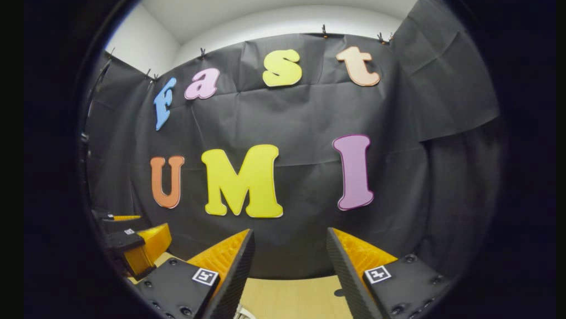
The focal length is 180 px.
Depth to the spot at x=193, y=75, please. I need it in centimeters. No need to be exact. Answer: 92
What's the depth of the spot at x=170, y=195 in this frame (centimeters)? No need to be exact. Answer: 80
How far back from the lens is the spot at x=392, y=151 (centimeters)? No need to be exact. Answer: 66
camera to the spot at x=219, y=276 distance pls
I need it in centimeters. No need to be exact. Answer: 7
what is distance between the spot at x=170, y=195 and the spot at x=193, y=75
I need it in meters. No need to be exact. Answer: 0.86
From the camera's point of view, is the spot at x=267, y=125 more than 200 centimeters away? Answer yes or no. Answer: No
